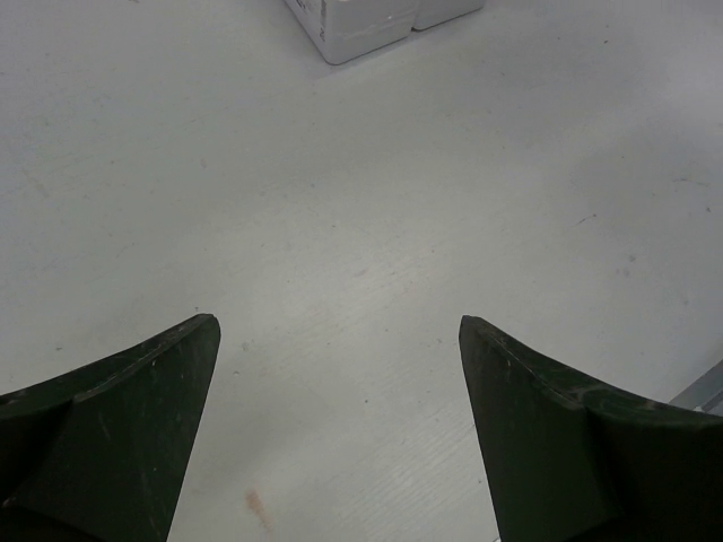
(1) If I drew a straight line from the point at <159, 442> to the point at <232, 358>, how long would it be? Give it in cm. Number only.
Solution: 21.3
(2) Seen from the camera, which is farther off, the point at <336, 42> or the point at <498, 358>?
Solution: point at <336, 42>
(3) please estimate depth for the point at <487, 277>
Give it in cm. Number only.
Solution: 35.7
